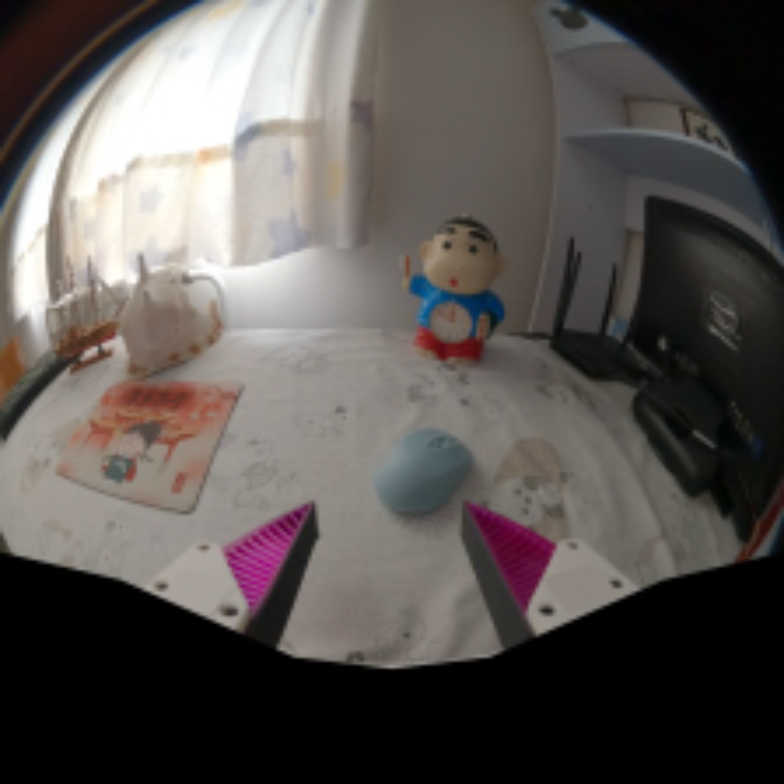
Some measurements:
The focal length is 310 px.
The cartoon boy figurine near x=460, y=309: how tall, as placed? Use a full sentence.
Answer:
The cartoon boy figurine near x=460, y=309 stands 20.0 cm high.
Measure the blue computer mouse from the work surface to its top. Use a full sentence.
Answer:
As it sits, the blue computer mouse is 4.6 cm tall.
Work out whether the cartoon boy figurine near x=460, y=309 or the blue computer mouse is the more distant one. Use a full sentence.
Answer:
Checking the cartoon boy figurine near x=460, y=309 against the blue computer mouse, the farther from the camera turns out to be the cartoon boy figurine.
